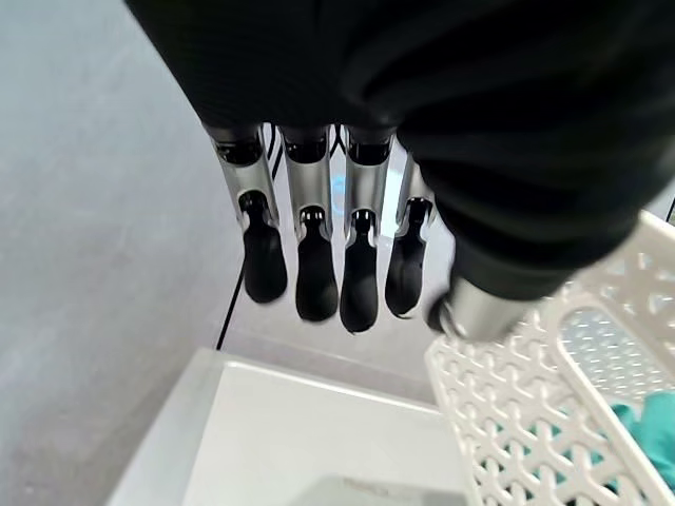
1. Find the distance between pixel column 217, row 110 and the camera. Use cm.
7cm
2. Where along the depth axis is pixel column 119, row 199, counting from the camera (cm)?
33cm
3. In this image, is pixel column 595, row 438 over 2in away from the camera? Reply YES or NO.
YES
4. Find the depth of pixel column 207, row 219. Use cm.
35cm
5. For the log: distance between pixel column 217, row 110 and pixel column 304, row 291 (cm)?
7cm
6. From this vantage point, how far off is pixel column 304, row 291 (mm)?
128mm
